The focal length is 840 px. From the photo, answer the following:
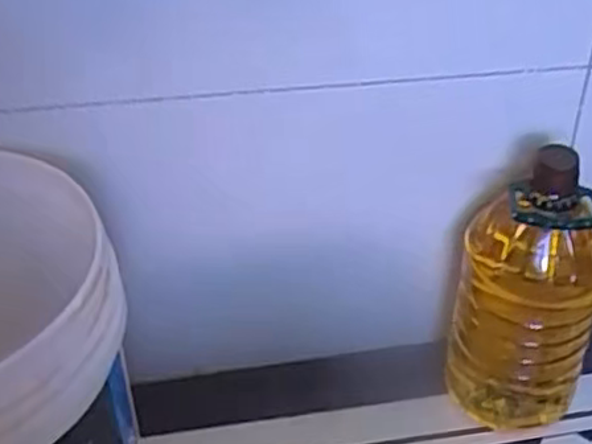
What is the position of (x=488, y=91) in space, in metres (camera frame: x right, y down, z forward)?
(0.183, -0.124, 0.786)

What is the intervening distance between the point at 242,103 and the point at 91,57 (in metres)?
0.14

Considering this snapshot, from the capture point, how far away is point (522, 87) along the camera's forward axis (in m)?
0.78

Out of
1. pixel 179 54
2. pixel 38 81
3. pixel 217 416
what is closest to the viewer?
pixel 179 54

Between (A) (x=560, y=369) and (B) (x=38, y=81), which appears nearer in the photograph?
(B) (x=38, y=81)

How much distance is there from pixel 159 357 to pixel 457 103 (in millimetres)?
564

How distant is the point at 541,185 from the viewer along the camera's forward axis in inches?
29.70

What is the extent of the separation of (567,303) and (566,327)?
1.00 inches

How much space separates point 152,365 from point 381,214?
0.40 metres

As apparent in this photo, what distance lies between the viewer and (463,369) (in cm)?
94.9

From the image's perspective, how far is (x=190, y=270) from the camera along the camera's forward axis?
3.377ft

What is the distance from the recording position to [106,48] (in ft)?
2.34

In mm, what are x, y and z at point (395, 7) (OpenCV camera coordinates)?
(68, -146, 566)

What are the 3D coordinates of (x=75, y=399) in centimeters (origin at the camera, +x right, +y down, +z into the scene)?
(-16.0, 13.0, 62.6)

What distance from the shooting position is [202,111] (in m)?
0.79

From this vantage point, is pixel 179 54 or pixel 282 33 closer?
pixel 282 33

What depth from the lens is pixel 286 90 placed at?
0.76 meters

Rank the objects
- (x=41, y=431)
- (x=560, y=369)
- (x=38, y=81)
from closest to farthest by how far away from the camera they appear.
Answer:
(x=41, y=431), (x=38, y=81), (x=560, y=369)

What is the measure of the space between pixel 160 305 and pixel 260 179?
270 millimetres

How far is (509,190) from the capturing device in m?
0.82

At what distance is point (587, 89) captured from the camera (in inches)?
31.38

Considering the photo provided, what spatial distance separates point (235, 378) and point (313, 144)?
1.072 ft
